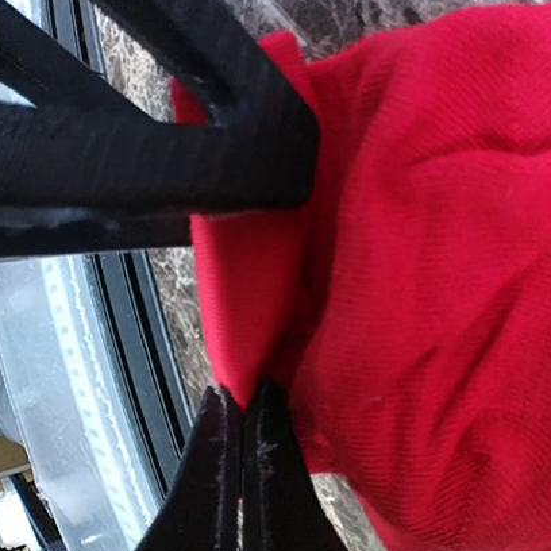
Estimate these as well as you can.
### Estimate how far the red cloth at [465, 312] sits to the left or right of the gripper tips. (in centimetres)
Right: 2.8 centimetres

